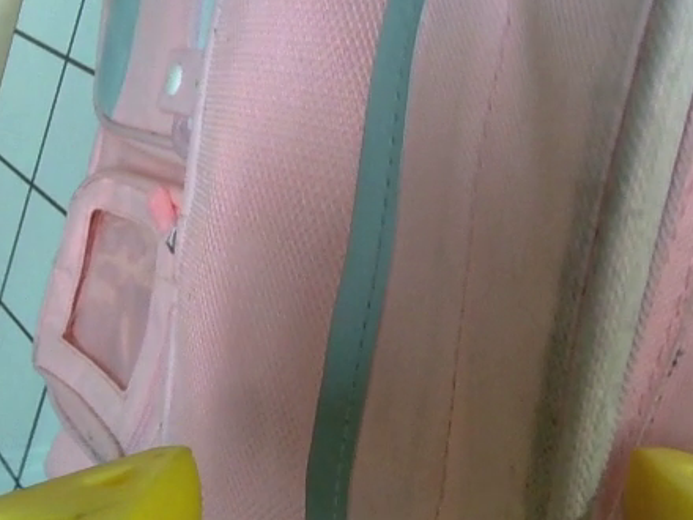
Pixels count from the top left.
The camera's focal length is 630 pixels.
Q1. Farther one, the surface at [657, 440] or the surface at [95, 245]?
A1. the surface at [95, 245]

Q2. What is the depth value of the surface at [57, 87]? Report lengths in mm.
A2. approximately 480mm

Q3. Range to the surface at [166, 511]? Report lengths in mm.
A3. approximately 84mm

